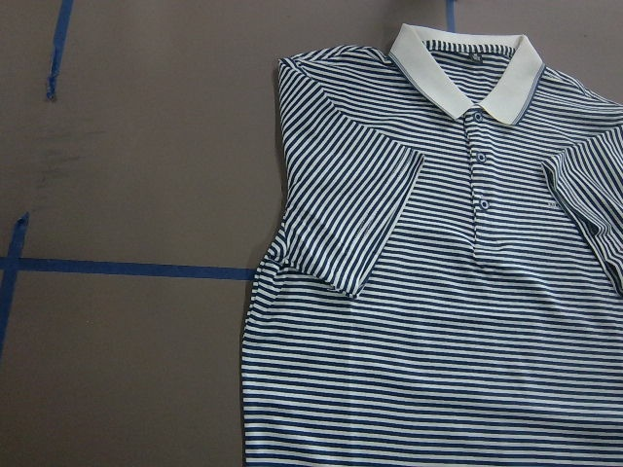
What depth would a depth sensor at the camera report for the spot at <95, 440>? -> 327 millimeters.
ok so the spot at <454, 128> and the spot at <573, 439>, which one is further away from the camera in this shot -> The spot at <454, 128>.
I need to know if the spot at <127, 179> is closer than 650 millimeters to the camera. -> Yep.
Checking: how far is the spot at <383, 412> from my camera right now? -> 374 millimeters.
